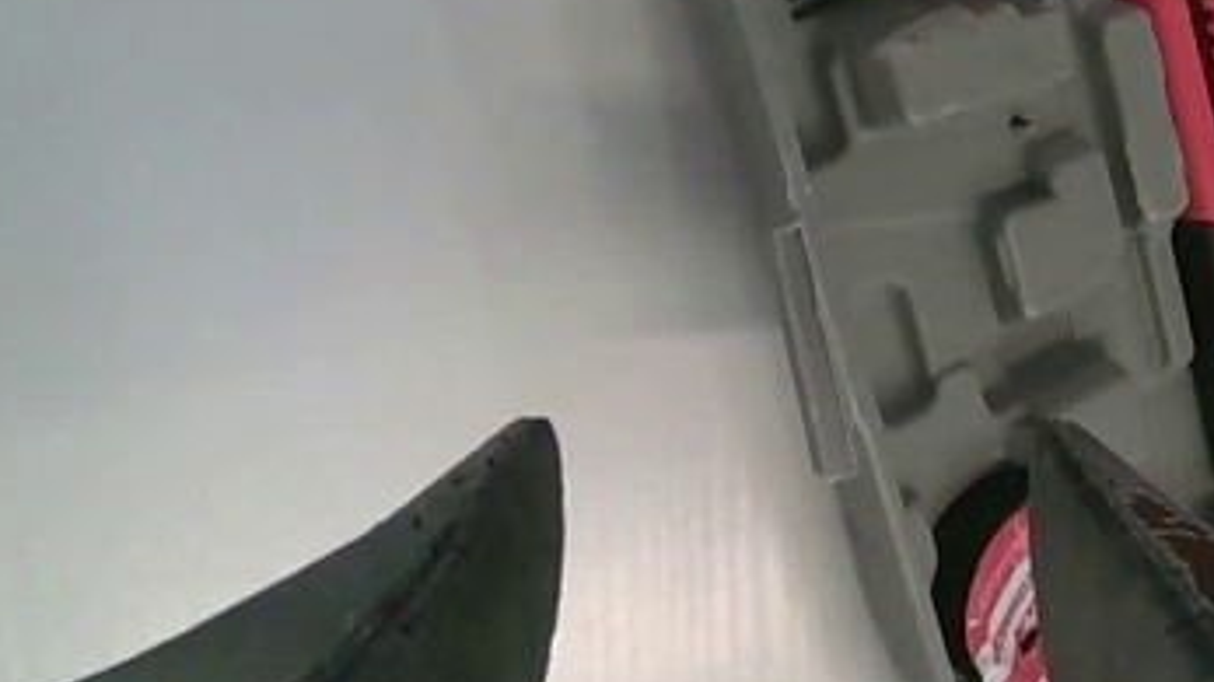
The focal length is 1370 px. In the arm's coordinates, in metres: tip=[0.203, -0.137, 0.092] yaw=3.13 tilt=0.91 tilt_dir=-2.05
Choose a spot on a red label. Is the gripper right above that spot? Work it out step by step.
Red label: pixel (998, 606)
Spot straight below the gripper: (541, 360)
Error right in the image ≈ 0.079 m
Error up in the image ≈ -0.050 m
Image right, in the arm's axes = (cos(yaw), sin(yaw)) = (cos(3.13), sin(3.13)) = (-1.000, 0.012)
Image up, in the arm's axes = (-sin(yaw), cos(yaw)) = (-0.012, -1.000)
Move = error right × image right + error up × image up = 0.079 × (-1.000, 0.012) + (-0.050) × (-0.012, -1.000) = (-0.078, 0.051) m
Target = tip + move = (0.203, -0.137) + (-0.078, 0.051) = (0.125, -0.086) m
Distance to move = √((-0.078)² + 0.051²) = 0.093 m
Lined up (within 0.02 m)? 0.093 ≥ 0.02, so no
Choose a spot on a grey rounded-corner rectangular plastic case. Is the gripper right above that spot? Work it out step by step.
Grey rounded-corner rectangular plastic case: pixel (960, 145)
Spot straight below the gripper: (541, 360)
Error right in the image ≈ 0.075 m
Error up in the image ≈ 0.034 m
Image right, in the arm's axes = (cos(yaw), sin(yaw)) = (cos(3.13), sin(3.13)) = (-1.000, 0.012)
Image up, in the arm's axes = (-sin(yaw), cos(yaw)) = (-0.012, -1.000)
Move = error right × image right + error up × image up = 0.075 × (-1.000, 0.012) + 0.034 × (-0.012, -1.000) = (-0.075, -0.033) m
Target = tip + move = (0.203, -0.137) + (-0.075, -0.033) = (0.128, -0.170) m
Distance to move = √((-0.075)² + (-0.033)²) = 0.082 m
Lined up (within 0.02 m)? 0.082 ≥ 0.02, so no
